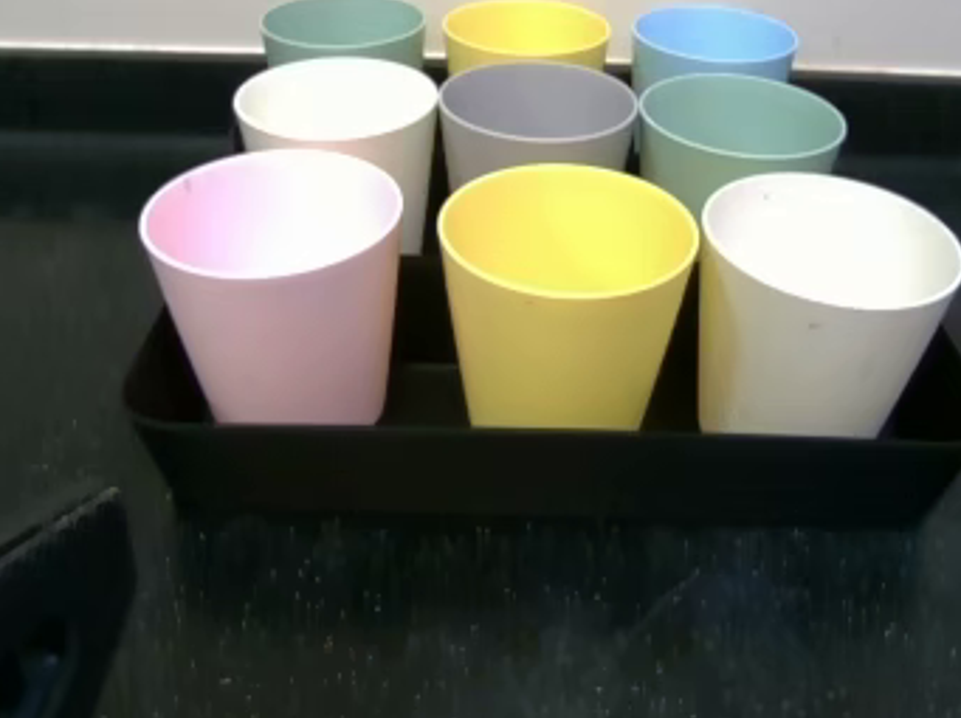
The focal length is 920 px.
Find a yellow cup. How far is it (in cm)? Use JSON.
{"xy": [573, 240], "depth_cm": 30.4}
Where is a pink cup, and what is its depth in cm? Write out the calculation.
Position in the image: (271, 226)
Endpoints: (265, 422), (272, 151)
Size in pixels = √((272 − 265)² + (422 − 151)²) = 271 px
Physical size ≈ 8.3 cm
Distance from the camera = focal length × physical size ÷ size in pixels = 920 × 8.3 ÷ 271 = 28.2 cm
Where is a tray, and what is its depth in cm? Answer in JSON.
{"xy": [421, 465], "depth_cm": 26.7}
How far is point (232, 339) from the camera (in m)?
0.254
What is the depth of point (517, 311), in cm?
24.5
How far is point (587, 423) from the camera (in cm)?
26.8
